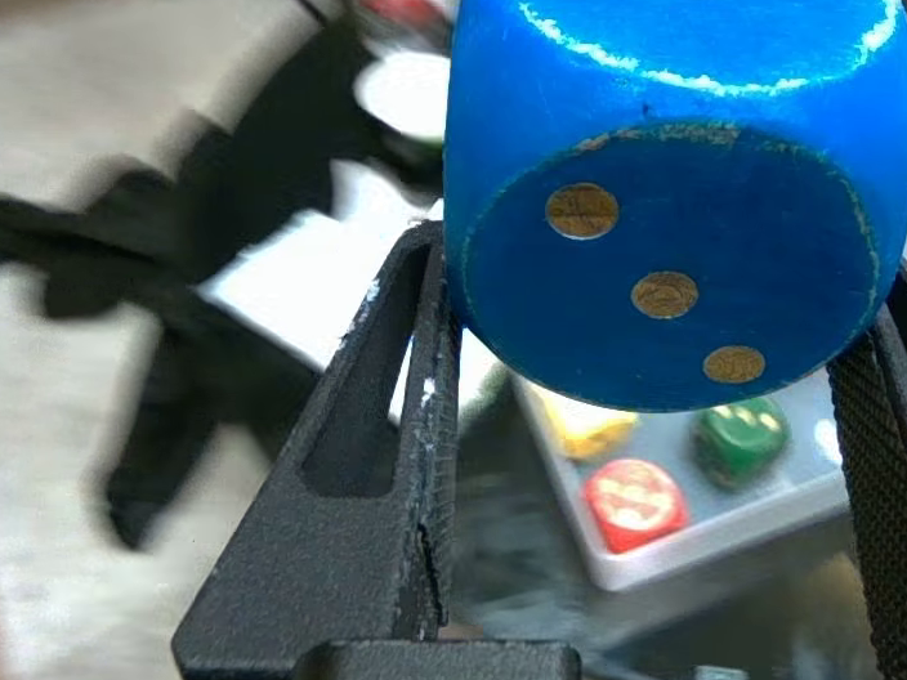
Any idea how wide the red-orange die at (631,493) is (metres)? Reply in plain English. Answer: About 0.053 m, judging by the image.
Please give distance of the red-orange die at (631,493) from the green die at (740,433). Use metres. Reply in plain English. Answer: Roughly 0.080 m.
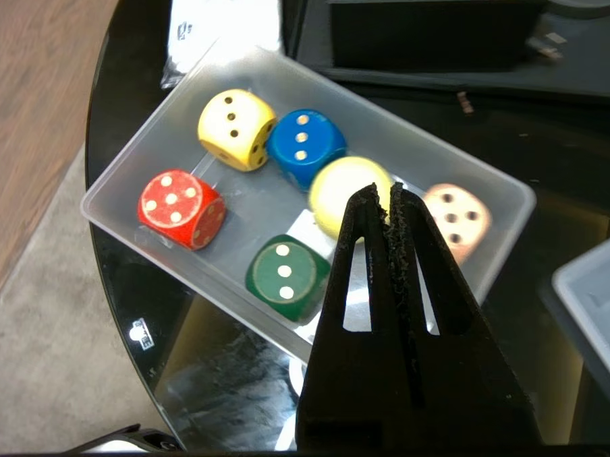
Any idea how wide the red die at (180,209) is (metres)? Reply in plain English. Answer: About 0.064 m, judging by the image.
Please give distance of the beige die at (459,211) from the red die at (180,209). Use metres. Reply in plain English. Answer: Roughly 0.203 m.
